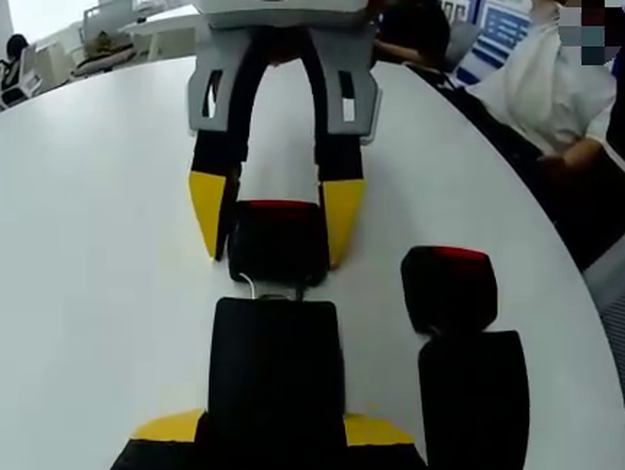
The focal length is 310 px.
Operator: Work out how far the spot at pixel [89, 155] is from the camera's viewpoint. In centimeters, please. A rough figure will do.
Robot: 24 centimeters
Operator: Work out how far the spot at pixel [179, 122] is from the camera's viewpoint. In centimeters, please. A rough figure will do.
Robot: 28 centimeters
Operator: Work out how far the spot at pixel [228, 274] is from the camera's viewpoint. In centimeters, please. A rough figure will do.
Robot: 16 centimeters
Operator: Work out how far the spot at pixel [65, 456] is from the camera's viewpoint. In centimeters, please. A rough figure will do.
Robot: 8 centimeters
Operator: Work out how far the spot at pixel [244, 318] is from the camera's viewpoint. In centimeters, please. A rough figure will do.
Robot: 11 centimeters
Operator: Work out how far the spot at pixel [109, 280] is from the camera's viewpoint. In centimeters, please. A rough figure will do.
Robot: 15 centimeters
